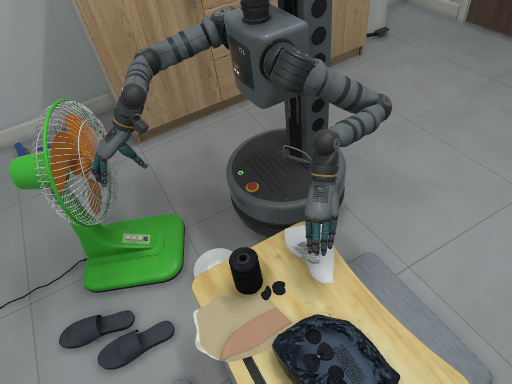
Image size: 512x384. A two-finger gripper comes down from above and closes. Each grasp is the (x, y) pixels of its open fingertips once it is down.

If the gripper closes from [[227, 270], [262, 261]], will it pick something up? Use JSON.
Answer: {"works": true}

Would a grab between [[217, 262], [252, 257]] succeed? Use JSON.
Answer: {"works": false, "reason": "finger_hits_object"}

